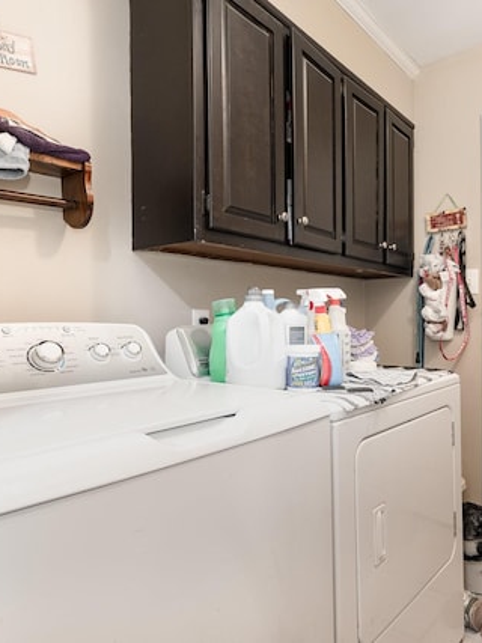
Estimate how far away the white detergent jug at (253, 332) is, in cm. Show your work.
Opposite edges: (256, 287), (256, 387)
Actual size: about 26.7 cm
Size in pixels = 387 - 287 = 100 px
Focal length: about 460 px
Depth = focal length * actual size / size in pixels = 460 * 26.7 / 100 = 122.8 cm
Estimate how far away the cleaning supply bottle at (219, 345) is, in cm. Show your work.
Opposite edges: (224, 298), (219, 382)
Actual size: about 24.5 cm
Size in pixels = sqrt((224 - 219)^2 + (382 - 298)^2) = 84 px
Depth = focal length * actual size / size in pixels = 460 * 24.5 / 84 = 134.2 cm
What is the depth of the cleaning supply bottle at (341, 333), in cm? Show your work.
Opposite edges: (335, 297), (348, 371)
Actual size: about 24.1 cm
Size in pixels = sqrt((348 - 335)^2 + (371 - 297)^2) = 75 px
Depth = focal length * actual size / size in pixels = 460 * 24.1 / 75 = 147.8 cm
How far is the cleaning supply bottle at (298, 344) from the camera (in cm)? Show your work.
Opposite edges: (289, 301), (298, 388)
Actual size: about 22.4 cm
Size in pixels = sqrt((298 - 289)^2 + (388 - 301)^2) = 87 px
Depth = focal length * actual size / size in pixels = 460 * 22.4 / 87 = 118.4 cm
